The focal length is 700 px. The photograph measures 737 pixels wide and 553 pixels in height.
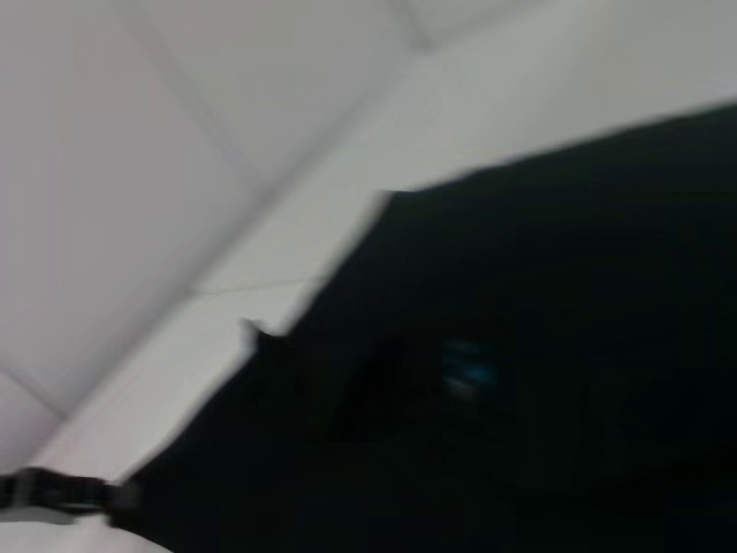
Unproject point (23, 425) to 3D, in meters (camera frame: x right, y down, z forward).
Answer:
(-0.415, 0.174, 0.830)

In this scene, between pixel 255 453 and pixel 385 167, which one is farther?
pixel 385 167

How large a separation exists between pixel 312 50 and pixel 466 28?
0.788 feet

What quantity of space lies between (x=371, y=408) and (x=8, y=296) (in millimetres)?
569

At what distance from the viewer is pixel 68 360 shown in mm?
863

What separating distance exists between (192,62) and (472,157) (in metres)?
0.487

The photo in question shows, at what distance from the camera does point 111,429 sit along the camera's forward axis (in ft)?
2.279

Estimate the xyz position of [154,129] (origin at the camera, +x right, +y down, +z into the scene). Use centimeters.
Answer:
(-29.2, -19.6, 92.7)

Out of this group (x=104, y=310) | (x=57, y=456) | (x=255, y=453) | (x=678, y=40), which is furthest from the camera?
(x=104, y=310)

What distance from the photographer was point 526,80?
73.1cm

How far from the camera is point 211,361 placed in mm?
670

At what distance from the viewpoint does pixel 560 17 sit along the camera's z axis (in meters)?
0.814

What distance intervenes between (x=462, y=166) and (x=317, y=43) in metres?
0.534

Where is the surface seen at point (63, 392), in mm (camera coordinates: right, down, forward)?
(-381, 139, 860)

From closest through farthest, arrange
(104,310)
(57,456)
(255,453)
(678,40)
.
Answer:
(255,453)
(678,40)
(57,456)
(104,310)

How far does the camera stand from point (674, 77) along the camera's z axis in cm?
54.8

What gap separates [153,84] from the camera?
0.925 meters

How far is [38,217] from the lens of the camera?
837 mm

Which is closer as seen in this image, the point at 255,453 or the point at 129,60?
the point at 255,453

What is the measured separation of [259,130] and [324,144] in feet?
0.338

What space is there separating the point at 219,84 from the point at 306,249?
375 millimetres

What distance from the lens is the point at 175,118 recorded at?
94.6 cm

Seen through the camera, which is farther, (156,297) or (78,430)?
(156,297)
